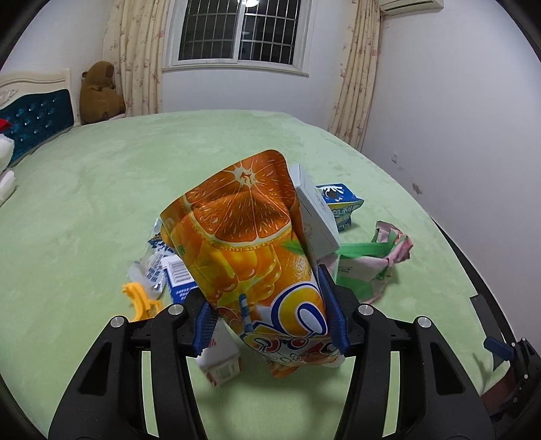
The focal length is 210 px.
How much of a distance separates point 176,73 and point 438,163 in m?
2.53

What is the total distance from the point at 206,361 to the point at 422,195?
1.92m

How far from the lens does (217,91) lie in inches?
70.31

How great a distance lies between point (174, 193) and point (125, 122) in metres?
1.18

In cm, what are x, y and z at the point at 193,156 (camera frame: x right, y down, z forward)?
(-20.4, -17.5, 52.7)

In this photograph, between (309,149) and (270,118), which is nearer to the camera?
(309,149)

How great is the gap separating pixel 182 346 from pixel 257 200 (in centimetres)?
6.6

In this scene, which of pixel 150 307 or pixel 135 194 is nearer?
pixel 150 307

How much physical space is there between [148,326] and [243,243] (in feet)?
0.18

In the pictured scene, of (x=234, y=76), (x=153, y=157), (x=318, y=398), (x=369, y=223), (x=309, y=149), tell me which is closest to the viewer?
(x=318, y=398)

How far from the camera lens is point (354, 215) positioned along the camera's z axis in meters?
0.36

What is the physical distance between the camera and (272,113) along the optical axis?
1.31m

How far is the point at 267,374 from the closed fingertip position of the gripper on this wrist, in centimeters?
9.5

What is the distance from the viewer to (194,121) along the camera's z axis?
97.6 cm

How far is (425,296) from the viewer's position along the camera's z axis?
0.21 m

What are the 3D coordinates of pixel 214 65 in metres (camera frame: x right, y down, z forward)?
(-0.538, -1.555, 1.628)

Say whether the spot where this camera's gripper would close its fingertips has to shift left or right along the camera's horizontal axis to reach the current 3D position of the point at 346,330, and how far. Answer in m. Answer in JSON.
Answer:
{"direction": "right", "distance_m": 0.029}

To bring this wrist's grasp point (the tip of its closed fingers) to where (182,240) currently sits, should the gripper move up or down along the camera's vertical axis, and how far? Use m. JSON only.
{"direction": "up", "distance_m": 0.026}

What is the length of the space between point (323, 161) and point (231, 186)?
21.27 inches

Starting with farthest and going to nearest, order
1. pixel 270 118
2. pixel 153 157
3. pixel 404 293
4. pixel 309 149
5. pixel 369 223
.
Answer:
pixel 270 118 > pixel 309 149 > pixel 153 157 > pixel 369 223 > pixel 404 293

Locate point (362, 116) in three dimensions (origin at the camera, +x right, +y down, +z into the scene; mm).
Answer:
(1069, -1183, 1999)

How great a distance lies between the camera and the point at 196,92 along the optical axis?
1742 mm

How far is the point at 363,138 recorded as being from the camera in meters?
2.19

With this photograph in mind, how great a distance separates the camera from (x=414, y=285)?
0.23 m

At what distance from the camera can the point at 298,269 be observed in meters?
0.09

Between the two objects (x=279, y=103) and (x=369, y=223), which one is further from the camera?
(x=279, y=103)

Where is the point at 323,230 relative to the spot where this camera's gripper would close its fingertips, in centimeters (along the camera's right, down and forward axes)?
(4.1, -2.8, 2.0)
